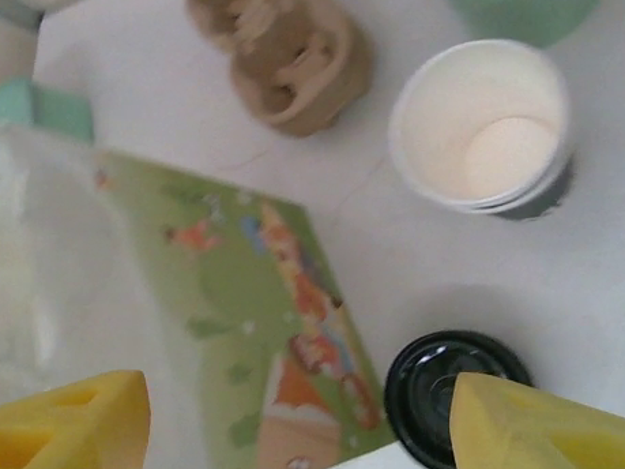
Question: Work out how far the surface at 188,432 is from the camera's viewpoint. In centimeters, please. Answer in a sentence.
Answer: The distance from the camera to the surface at 188,432 is 24.9 cm.

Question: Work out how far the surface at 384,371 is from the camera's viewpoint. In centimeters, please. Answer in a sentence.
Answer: The distance from the camera to the surface at 384,371 is 41.9 cm.

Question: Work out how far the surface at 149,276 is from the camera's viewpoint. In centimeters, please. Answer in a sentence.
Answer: The distance from the camera to the surface at 149,276 is 28.1 cm.

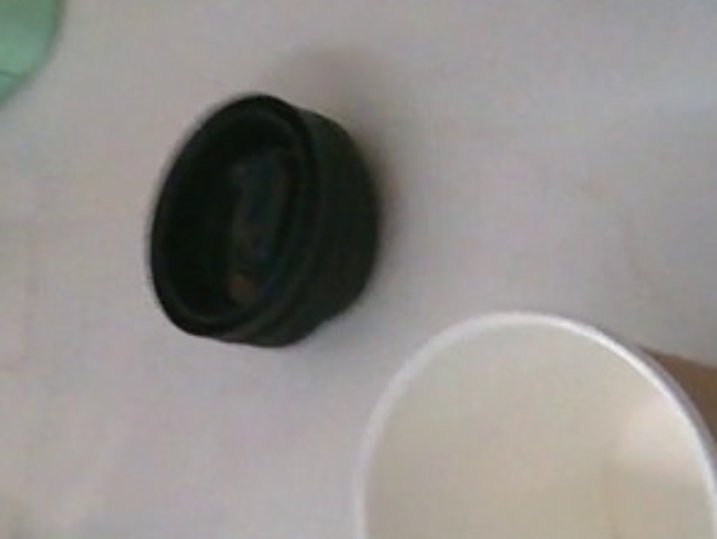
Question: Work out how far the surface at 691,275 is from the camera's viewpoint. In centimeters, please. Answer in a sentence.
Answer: The distance from the camera to the surface at 691,275 is 27.3 cm.

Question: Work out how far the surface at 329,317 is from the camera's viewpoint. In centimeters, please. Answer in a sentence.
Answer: The distance from the camera to the surface at 329,317 is 35.6 cm.

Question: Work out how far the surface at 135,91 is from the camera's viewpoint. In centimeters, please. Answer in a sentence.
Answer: The distance from the camera to the surface at 135,91 is 49.2 cm.

